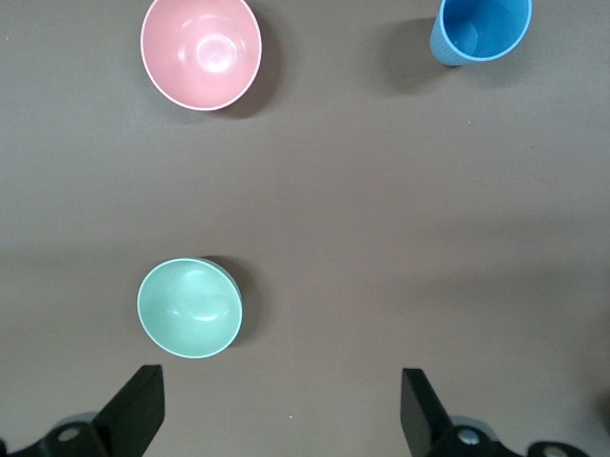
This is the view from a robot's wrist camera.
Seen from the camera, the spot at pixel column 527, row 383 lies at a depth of 554 millimeters.
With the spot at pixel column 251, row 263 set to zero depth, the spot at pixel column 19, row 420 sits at 84 millimeters.
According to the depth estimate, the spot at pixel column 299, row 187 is 525 millimeters from the camera.
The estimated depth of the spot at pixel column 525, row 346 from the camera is 543 millimeters.
